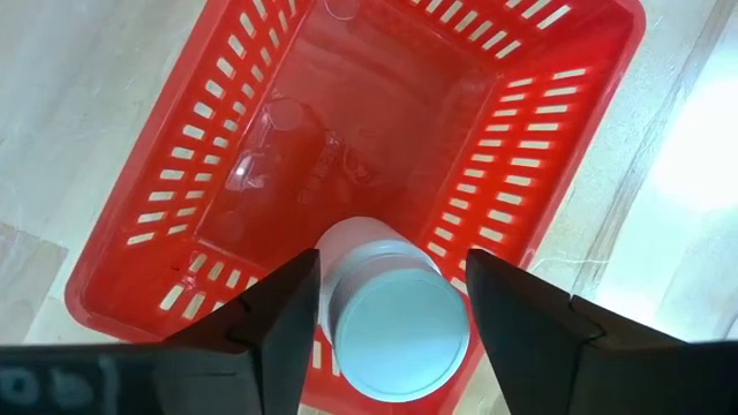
<question>How far across, left or right, is the bottle at (393,311) from the jaws? Answer in a sentence.</question>
<answer>The arm's lateral step to align the jaws with the bottle at (393,311) is 3 millimetres to the left.</answer>
<question>Estimate the vertical offset, in the gripper frame, from the end-effector axis to the bottle at (393,311). Answer in a sentence.</question>
<answer>For the arm to point straight at the bottle at (393,311), its up/down shift in the gripper's own frame is 5 millimetres down.</answer>
